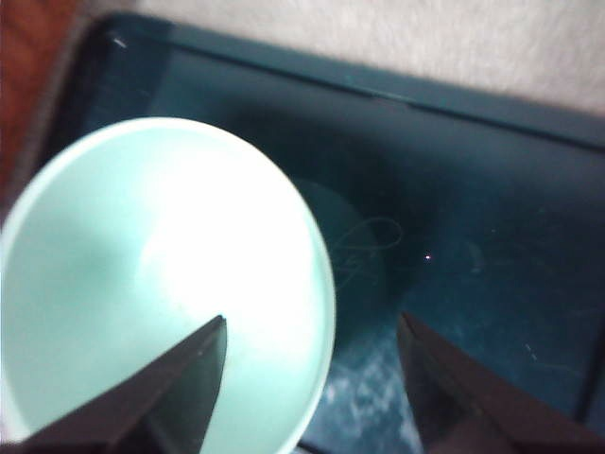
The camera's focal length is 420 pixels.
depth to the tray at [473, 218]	6.3 inches
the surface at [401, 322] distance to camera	4.6 inches
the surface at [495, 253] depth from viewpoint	6.2 inches
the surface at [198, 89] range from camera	7.7 inches
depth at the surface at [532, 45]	6.4 inches
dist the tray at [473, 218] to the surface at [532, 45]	2.8 inches
